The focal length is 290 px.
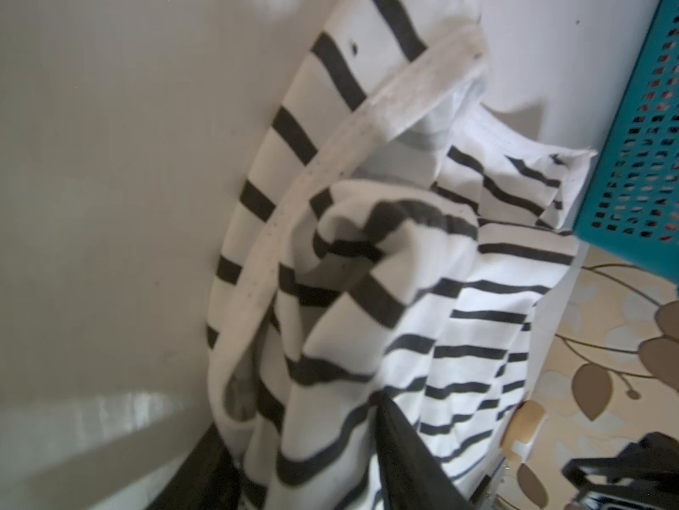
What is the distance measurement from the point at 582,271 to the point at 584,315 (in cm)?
8.2

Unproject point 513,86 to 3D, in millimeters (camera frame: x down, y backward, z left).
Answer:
(-80, -154, -87)

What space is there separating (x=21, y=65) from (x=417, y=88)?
0.08 metres

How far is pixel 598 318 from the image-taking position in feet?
1.93

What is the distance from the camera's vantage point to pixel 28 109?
41mm

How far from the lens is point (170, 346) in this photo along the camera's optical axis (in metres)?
0.07

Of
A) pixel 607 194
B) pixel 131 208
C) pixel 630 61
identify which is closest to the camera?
pixel 131 208

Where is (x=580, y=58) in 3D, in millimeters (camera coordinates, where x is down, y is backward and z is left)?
(-124, -209, -161)

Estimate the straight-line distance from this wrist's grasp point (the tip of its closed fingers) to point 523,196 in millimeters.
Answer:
140

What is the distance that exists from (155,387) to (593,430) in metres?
0.83

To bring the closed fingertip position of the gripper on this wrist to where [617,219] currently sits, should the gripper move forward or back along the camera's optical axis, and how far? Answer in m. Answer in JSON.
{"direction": "forward", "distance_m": 0.254}

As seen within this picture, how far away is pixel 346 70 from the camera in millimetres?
68

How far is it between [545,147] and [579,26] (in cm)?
9.5

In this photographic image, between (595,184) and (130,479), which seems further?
(595,184)

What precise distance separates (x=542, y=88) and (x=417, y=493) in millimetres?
210

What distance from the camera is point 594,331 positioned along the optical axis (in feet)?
1.95

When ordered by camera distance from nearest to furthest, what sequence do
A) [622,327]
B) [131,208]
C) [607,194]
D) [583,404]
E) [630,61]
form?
[131,208], [630,61], [607,194], [622,327], [583,404]

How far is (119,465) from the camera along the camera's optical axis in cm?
7.1

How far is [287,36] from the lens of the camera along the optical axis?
2.54 inches

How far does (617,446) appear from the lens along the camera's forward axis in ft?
1.96

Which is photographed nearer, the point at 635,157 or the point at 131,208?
the point at 131,208

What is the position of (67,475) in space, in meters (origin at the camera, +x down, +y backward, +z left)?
(0.051, -0.063, 0.067)

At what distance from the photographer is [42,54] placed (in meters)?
0.04

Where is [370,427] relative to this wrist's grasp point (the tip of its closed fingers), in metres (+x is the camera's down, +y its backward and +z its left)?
(-0.007, 0.015, -0.018)

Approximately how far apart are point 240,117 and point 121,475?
0.10 metres

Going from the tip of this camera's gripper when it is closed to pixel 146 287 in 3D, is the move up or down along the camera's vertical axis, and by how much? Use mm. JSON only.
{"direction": "up", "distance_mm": 44}

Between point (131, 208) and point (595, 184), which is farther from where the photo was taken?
point (595, 184)
